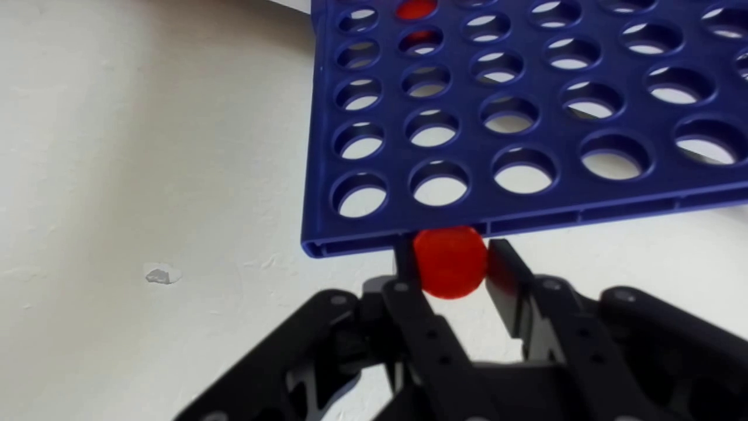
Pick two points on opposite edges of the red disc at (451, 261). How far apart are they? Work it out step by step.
Physical size ~ 2.7 cm
Edges: (448, 228), (455, 299)
Size in pixels = sqrt((455 - 448)**2 + (299 - 228)**2) = 71 px
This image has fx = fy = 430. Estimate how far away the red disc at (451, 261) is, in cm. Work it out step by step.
Depth = focal length * physical size / size in pixels = 430 * 2.7 / 71 = 16.4 cm
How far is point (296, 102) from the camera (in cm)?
38.1
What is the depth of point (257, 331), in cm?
26.9
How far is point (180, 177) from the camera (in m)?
0.299
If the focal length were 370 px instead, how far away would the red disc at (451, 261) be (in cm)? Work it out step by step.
Depth = focal length * physical size / size in pixels = 370 * 2.7 / 71 = 14.1 cm
